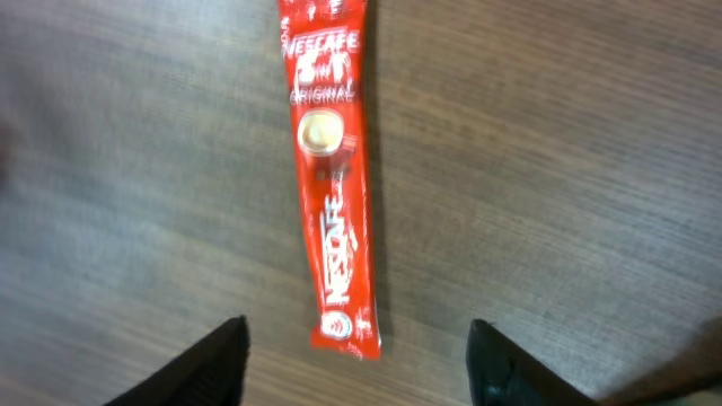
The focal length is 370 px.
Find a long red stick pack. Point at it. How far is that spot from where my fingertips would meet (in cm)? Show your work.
Where the fingertips would meet: pixel (356, 336), depth ≈ 9.5 cm
Long red stick pack: pixel (322, 23), depth ≈ 13.6 cm
Forward = object depth - fingertip depth = 13.6 - 9.5 = 4.1 cm
Right of the fingertips ≈ -1.3 cm
Down from the fingertips ≈ -10.1 cm
Total distance = √(forward² + right² + down²) = √(4.1² + (-1.3)² + (-10.1)²) = 11.0 cm
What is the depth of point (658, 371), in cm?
16.1
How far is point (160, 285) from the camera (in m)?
0.19
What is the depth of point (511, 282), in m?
0.16
